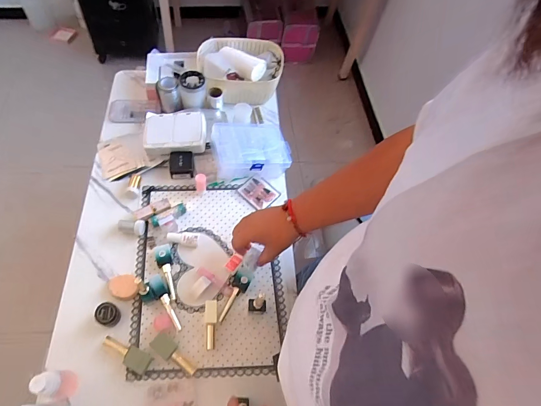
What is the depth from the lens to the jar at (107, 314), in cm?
58.8
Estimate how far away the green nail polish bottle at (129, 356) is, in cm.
56.7
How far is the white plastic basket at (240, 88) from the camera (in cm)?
86.2
